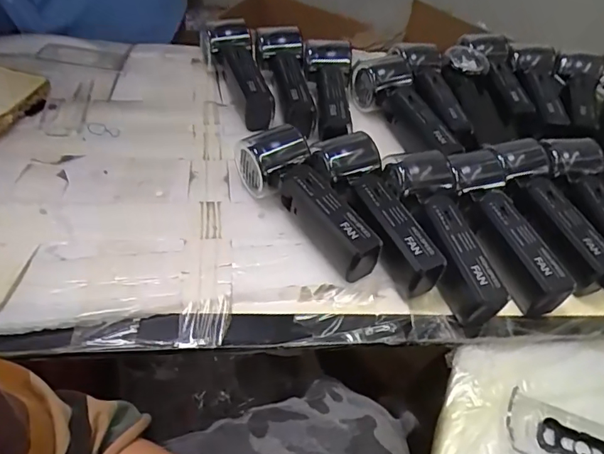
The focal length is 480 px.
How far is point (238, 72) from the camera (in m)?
0.520
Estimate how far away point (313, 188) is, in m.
0.394
